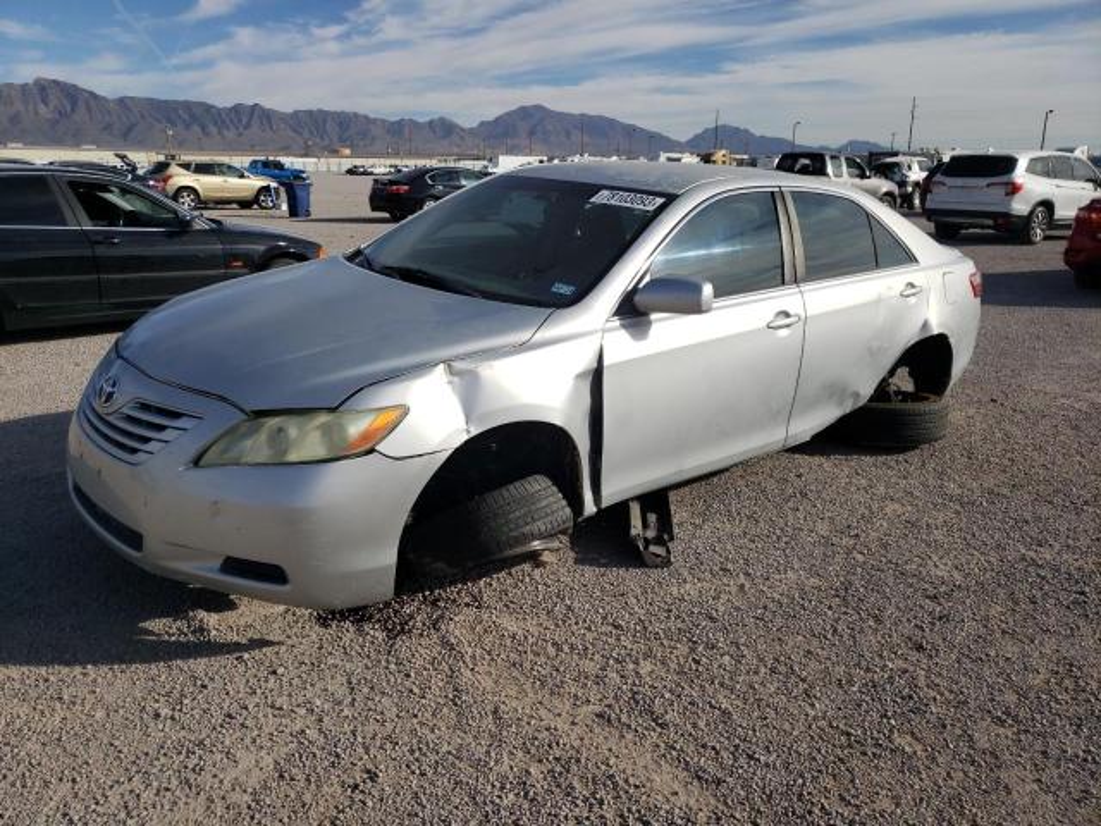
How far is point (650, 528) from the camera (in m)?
3.71
